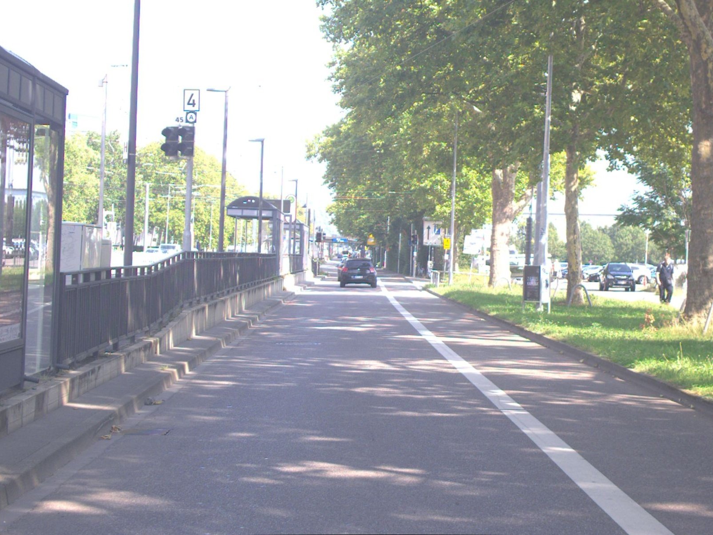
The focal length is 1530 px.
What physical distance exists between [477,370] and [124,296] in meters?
4.71

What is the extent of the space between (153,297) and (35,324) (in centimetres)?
729

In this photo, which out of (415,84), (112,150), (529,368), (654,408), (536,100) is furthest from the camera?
(415,84)

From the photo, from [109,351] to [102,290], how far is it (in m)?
0.97

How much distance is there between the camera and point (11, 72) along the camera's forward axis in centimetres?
1120

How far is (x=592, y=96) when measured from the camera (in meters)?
44.5

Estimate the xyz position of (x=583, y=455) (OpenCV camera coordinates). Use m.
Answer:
(1.67, 1.37, 11.23)

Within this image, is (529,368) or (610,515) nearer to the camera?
(610,515)

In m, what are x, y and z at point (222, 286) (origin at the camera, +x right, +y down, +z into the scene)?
(-2.59, 0.37, 29.58)

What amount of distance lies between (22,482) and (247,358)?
11875 millimetres

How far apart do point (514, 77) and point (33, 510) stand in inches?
1267

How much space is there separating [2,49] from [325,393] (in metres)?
6.10

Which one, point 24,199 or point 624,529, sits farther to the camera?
point 24,199

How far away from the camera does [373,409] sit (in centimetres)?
1445

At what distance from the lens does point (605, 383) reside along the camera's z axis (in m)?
17.6

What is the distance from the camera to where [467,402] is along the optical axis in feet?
49.8

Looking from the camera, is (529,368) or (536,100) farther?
(536,100)

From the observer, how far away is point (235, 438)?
12.1m

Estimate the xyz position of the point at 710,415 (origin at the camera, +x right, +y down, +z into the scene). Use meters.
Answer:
(3.30, 1.37, 14.22)

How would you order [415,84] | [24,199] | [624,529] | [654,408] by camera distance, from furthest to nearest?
[415,84], [654,408], [24,199], [624,529]

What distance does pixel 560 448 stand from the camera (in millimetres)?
11652

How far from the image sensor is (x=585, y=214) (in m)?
44.5

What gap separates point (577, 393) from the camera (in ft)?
53.8
